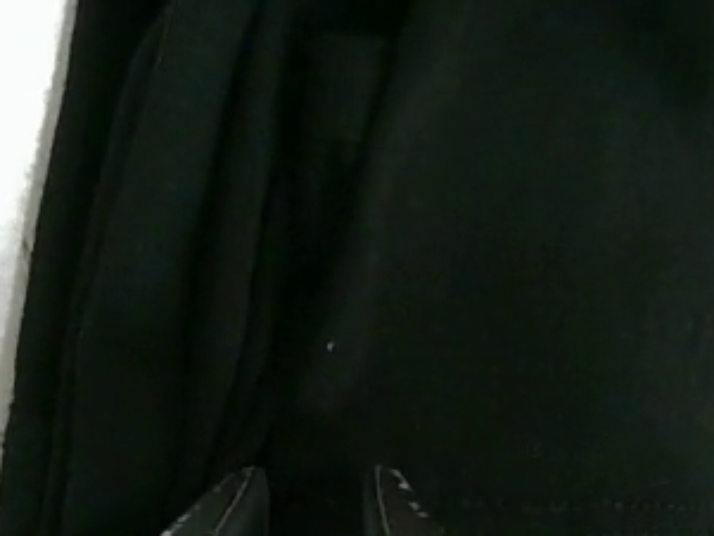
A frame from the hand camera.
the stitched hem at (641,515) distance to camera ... 20.5 centimeters
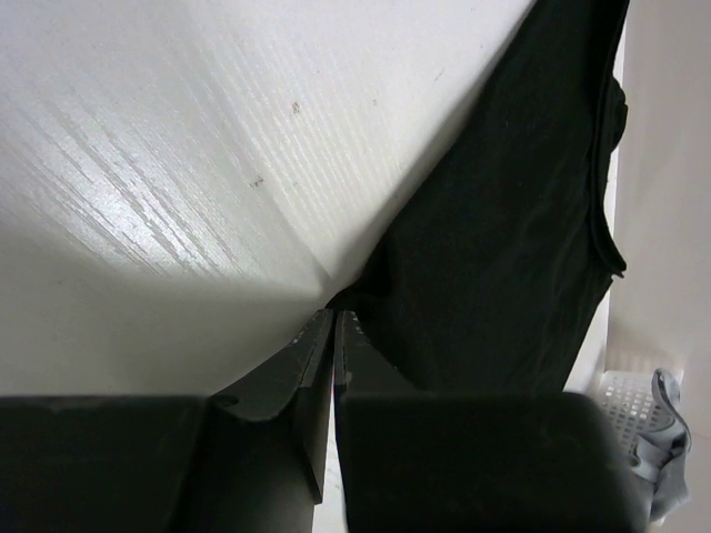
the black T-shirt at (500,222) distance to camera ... 23.8 centimeters
